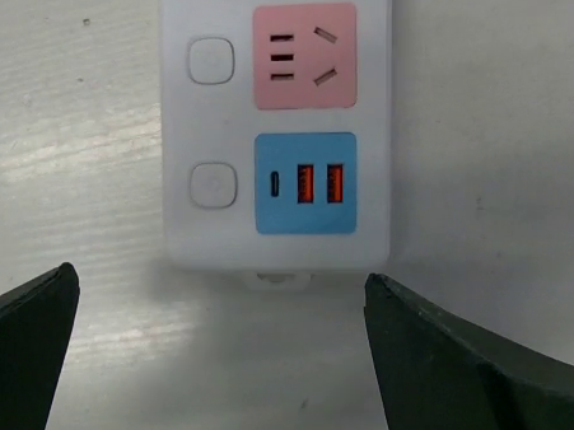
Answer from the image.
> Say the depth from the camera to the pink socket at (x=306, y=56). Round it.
17 centimetres
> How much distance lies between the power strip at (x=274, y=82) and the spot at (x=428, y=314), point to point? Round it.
9 centimetres
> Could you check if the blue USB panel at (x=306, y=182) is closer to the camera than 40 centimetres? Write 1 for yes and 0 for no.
1
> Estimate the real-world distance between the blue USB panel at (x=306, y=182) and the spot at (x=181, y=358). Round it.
9 centimetres
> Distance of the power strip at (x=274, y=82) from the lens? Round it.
17 centimetres
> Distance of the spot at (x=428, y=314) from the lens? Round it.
11 centimetres
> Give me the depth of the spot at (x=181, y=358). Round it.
21 centimetres
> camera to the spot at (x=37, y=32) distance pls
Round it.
19 centimetres
